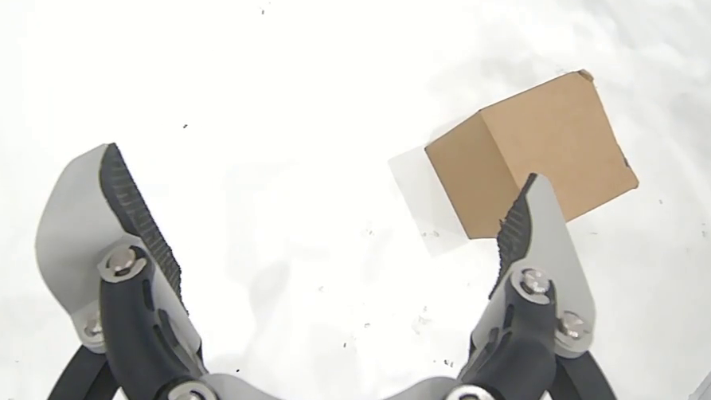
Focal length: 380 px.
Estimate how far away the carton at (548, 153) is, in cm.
23.8
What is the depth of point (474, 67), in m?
0.322
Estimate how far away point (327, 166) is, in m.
0.283
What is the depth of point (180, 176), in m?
0.264
